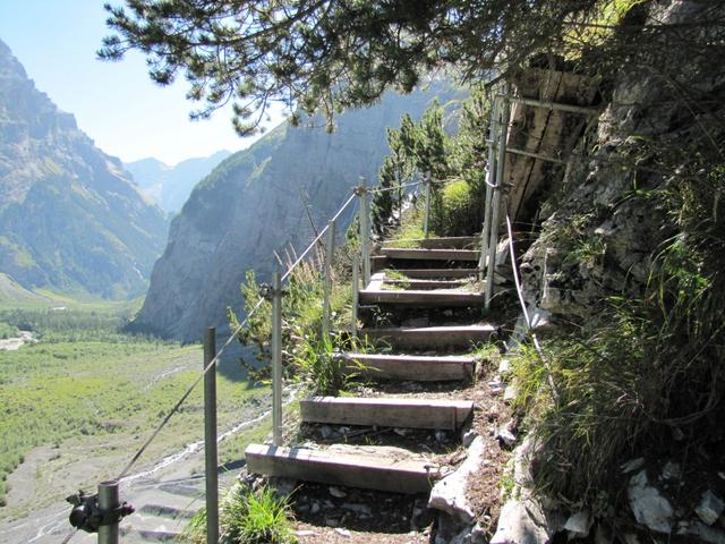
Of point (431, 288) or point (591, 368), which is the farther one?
point (431, 288)

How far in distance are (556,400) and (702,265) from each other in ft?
2.94

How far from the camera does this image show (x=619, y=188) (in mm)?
3344

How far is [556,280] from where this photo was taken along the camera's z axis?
3.41m

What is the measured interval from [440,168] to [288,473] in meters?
8.83

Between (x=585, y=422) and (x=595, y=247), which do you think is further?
(x=595, y=247)

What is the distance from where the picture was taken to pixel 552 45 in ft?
10.4

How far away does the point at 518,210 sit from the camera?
6.45m

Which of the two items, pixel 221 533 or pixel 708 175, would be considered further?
pixel 221 533

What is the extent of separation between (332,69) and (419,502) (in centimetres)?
334

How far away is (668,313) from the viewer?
248 centimetres

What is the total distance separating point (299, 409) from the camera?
4477 mm

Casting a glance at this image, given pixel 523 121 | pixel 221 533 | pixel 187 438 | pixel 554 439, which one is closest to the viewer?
pixel 554 439

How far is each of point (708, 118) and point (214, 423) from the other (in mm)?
2658

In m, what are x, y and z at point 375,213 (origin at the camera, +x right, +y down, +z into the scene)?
(0.30, -1.34, 12.66)

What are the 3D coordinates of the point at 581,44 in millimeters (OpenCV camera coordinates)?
(1224, -1269, 3088)

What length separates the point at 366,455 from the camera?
369cm

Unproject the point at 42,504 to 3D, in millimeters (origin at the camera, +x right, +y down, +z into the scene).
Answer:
(-39764, 28926, 68688)

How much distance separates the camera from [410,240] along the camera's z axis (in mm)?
8836

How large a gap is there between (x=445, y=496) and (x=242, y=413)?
7072 cm

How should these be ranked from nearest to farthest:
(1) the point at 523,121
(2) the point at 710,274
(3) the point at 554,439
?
(2) the point at 710,274
(3) the point at 554,439
(1) the point at 523,121

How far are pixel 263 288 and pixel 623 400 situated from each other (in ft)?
7.36

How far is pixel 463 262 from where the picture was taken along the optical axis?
300 inches
